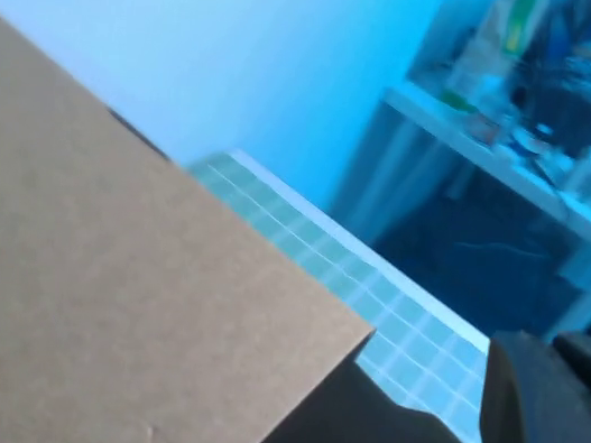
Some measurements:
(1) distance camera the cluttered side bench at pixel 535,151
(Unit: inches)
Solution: about 58.4 inches
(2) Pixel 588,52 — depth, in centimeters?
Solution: about 221.6 centimeters
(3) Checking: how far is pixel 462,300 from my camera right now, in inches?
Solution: about 81.9 inches
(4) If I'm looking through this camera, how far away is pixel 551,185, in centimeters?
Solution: about 139.6 centimeters
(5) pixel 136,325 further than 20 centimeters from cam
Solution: yes
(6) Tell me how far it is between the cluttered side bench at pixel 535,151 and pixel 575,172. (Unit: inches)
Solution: about 4.6 inches
